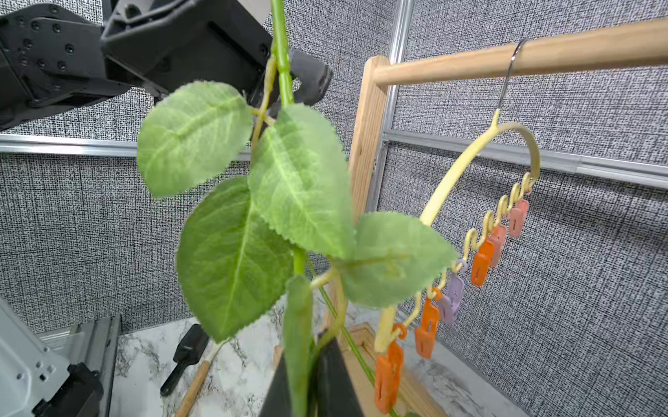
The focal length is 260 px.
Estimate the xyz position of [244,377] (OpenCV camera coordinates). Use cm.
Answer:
(-18.6, 32.1, 53.3)

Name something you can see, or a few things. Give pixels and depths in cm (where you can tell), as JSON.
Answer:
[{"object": "leaves", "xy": [296, 183], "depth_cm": 7.7}, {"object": "pale yellow clothes hanger", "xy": [456, 167]}]

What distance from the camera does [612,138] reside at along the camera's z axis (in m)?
0.488

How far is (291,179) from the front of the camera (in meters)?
0.078

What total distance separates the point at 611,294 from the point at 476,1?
650 mm

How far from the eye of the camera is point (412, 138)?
30.67 inches

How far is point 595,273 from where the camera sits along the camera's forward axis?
1.684 ft

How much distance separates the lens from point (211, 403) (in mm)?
476

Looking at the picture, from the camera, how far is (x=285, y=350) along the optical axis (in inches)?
2.65

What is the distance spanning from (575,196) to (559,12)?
1.111 ft

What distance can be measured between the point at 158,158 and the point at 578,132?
67.8cm

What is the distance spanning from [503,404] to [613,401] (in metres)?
0.171

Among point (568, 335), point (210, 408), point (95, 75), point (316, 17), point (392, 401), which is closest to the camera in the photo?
point (95, 75)

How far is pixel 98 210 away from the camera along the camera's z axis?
52.8 cm

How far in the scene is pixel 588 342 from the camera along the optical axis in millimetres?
522

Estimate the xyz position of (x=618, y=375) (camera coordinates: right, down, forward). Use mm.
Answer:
(465, 256, 493)

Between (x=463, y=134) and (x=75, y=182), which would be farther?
(x=463, y=134)

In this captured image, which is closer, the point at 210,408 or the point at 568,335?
the point at 210,408
